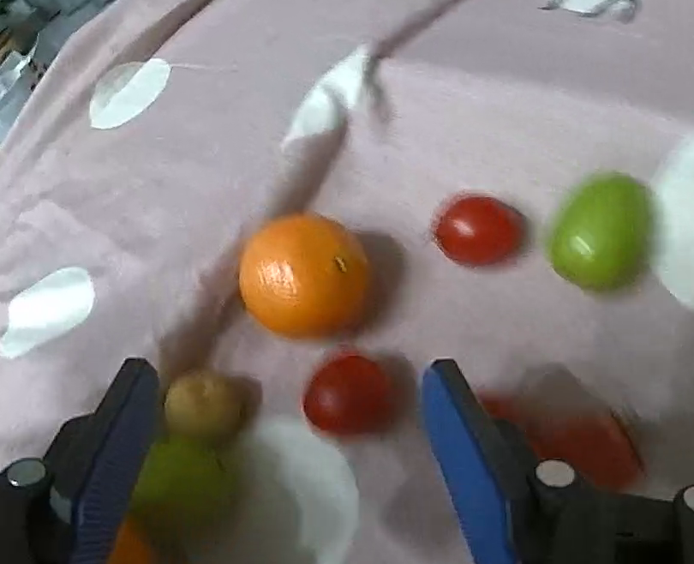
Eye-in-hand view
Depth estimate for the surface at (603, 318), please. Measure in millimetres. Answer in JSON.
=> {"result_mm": 166}
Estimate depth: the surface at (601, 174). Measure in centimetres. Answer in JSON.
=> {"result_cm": 16.1}
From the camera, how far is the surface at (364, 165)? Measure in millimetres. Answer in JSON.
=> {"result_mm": 219}
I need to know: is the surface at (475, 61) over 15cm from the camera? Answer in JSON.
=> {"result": true}
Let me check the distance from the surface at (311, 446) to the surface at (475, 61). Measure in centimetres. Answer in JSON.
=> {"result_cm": 17.2}
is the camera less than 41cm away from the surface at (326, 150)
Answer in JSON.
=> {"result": true}
